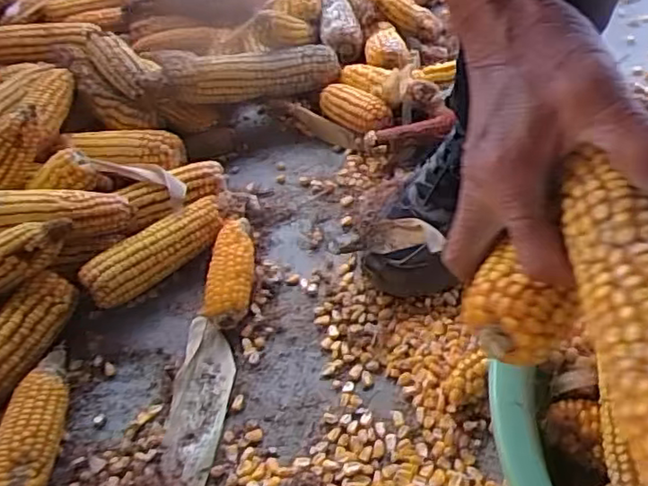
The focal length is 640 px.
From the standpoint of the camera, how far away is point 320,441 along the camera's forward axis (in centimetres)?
48.1

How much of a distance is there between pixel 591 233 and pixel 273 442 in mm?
325

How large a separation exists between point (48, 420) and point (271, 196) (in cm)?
28.3

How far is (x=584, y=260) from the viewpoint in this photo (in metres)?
0.240

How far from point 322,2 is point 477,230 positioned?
1.903ft

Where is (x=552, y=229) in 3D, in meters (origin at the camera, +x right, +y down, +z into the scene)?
(0.096, -0.006, 0.261)

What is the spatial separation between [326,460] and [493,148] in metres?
0.290

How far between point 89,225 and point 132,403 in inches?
6.20

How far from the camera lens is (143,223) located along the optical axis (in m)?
0.618

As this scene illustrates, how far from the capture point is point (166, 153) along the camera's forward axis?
0.673 metres

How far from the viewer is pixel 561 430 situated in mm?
374

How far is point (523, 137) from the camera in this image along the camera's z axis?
10.13 inches

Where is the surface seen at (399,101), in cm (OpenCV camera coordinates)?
(8.0, -14.9, 66.9)

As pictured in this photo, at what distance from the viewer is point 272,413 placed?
0.505m

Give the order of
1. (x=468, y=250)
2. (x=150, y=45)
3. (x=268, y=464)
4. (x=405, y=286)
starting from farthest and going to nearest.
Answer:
(x=150, y=45), (x=405, y=286), (x=268, y=464), (x=468, y=250)

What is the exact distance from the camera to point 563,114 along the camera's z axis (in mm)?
247

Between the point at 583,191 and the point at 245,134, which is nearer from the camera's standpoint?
the point at 583,191

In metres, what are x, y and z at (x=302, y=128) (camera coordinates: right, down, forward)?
(-0.022, -0.128, 0.724)

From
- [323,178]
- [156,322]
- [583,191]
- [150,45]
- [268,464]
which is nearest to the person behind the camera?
[583,191]

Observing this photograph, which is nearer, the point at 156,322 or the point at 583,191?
the point at 583,191

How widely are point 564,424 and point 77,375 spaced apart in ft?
1.271

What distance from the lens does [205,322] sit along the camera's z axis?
0.559 meters

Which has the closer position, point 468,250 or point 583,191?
point 583,191
